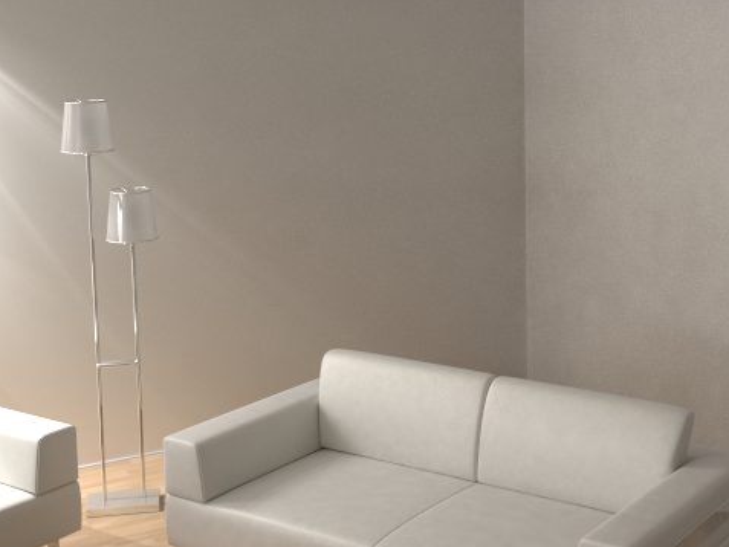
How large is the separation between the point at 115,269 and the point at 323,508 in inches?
77.9

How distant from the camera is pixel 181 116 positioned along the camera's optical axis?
19.7ft

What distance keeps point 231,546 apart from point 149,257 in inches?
74.1

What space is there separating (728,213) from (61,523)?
9.66 feet

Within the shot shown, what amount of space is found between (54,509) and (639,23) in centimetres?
326

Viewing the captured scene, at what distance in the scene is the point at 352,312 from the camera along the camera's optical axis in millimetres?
6595

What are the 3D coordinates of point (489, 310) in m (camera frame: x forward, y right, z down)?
(6.98, 0.65, 0.19)

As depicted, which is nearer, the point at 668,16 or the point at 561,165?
the point at 668,16

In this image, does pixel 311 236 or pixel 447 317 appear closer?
pixel 311 236

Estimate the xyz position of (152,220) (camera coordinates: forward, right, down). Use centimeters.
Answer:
(535, -84, -21)

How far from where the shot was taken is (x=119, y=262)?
5997 millimetres

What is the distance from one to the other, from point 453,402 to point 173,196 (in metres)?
1.97

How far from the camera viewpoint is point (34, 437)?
15.5 feet

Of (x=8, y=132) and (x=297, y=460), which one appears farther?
(x=8, y=132)

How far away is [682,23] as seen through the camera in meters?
5.72

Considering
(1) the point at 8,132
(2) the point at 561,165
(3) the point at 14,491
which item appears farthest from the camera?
(2) the point at 561,165

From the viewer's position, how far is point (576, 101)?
647 cm

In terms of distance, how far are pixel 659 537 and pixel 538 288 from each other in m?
3.29

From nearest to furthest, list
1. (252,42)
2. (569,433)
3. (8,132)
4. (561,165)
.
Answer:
(569,433), (8,132), (252,42), (561,165)

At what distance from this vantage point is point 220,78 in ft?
19.9

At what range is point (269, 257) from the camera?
6.34m

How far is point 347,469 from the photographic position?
4791 mm

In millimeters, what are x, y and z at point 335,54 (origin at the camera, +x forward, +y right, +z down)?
(6308, -138, -1043)
